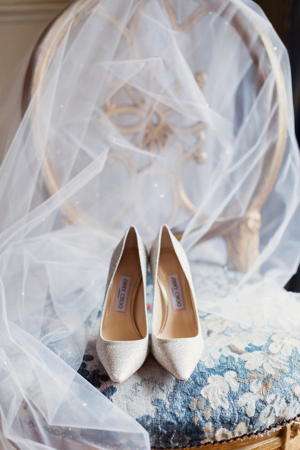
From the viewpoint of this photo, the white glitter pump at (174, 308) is 491 millimeters away.
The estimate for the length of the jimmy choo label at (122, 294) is 54 millimeters.
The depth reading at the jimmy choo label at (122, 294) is 500 millimeters.
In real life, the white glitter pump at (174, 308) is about 226 millimeters long.
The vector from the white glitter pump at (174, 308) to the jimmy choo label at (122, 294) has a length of 80 millimeters.
